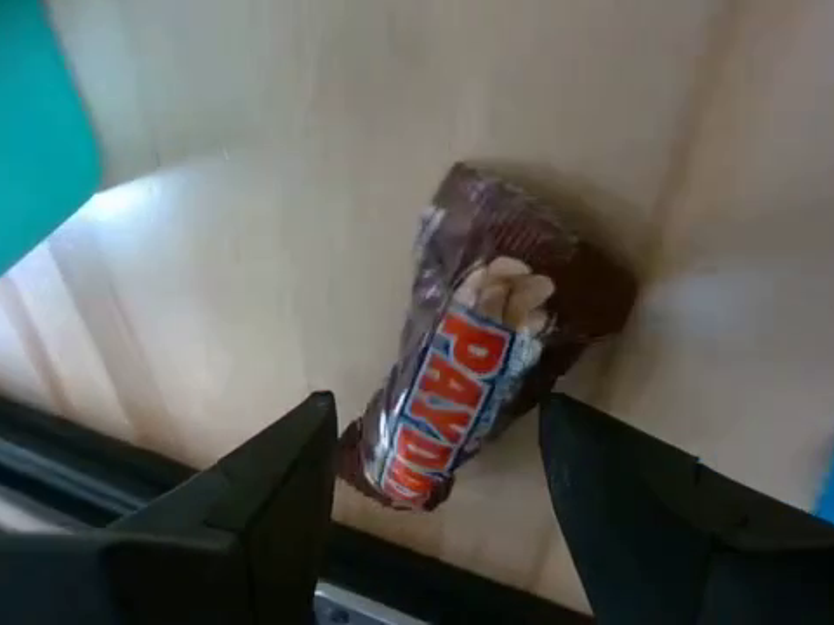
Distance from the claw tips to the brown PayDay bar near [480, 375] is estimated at 14 millimeters.
